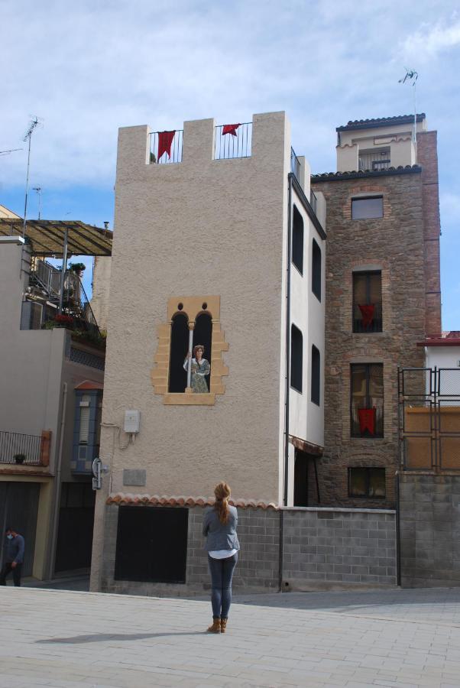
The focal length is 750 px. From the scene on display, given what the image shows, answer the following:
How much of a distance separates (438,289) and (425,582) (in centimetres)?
930

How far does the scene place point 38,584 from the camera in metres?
19.9

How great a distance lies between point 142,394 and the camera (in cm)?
1750

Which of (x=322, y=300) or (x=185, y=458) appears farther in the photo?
(x=322, y=300)

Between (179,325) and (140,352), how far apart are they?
3.61 ft

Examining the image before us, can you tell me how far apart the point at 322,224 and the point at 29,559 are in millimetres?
12363

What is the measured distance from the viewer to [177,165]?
724 inches

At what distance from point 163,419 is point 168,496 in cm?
174

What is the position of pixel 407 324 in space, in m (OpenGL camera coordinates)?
(4.90, 0.54, -20.77)

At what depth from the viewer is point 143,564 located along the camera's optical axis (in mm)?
16656

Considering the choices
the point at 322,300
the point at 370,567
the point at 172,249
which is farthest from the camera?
the point at 322,300

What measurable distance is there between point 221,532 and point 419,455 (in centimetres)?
830

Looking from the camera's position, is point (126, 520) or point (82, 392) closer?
point (126, 520)

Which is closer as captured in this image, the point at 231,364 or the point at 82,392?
the point at 231,364

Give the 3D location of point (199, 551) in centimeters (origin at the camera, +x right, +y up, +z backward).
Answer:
(-65, -449, -1631)

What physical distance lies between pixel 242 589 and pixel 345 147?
1482cm

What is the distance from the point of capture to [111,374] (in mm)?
17797

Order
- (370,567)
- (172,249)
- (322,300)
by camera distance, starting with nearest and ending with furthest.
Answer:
(370,567)
(172,249)
(322,300)

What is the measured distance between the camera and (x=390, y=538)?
15203 millimetres

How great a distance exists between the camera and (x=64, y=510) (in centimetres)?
2161

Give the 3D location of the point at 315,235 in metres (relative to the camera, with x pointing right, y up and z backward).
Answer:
(2.36, 3.02, -20.91)

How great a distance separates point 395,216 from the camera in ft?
70.7

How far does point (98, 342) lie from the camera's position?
76.7 ft
